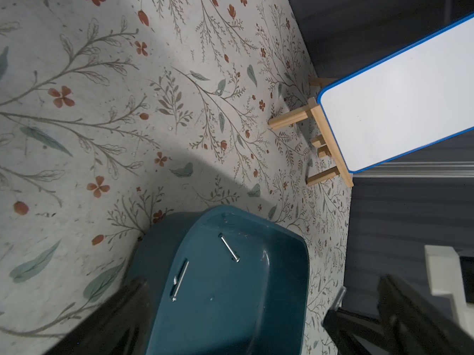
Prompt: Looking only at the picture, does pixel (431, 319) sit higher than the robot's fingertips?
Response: No.

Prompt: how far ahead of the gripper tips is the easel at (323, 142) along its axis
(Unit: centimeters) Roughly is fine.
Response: Approximately 31 cm.

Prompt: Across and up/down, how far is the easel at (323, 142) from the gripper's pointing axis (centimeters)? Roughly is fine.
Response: It's 11 cm right and 8 cm down in the gripper's frame.

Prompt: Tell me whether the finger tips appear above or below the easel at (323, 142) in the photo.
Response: In the photo, the finger tips are below the easel at (323, 142).

